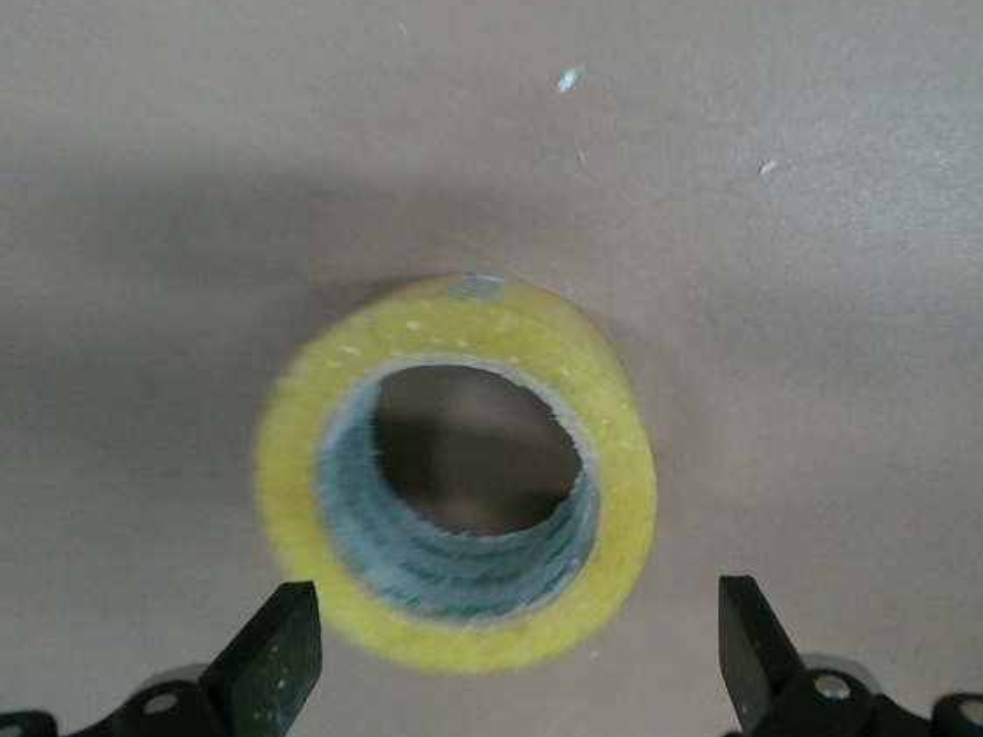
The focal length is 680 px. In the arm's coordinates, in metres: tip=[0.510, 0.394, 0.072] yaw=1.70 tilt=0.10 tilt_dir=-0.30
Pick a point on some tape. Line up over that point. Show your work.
Tape: at (461, 496)
Where the gripper would land: (539, 481)
Error right in the picture ~ -0.027 m
Error up in the picture ~ -0.005 m
Picture right, in the arm's axes = (cos(yaw), sin(yaw)) = (cos(1.70), sin(1.70)) = (-0.129, 0.992)
Picture up, in the arm's axes = (-sin(yaw), cos(yaw)) = (-0.992, -0.129)
Move = error right * picture right + error up * picture up = -0.027 * (-0.129, 0.992) + (-0.005) * (-0.992, -0.129) = (0.008, -0.026) m
Goal = tip + move = (0.510, 0.394) + (0.008, -0.026) = (0.518, 0.368) m
Length of the move = sqrt(0.008**2 + (-0.026)**2) = 0.027 m
Lined up before moving (within 0.02 m)? 0.027 >= 0.02, so no
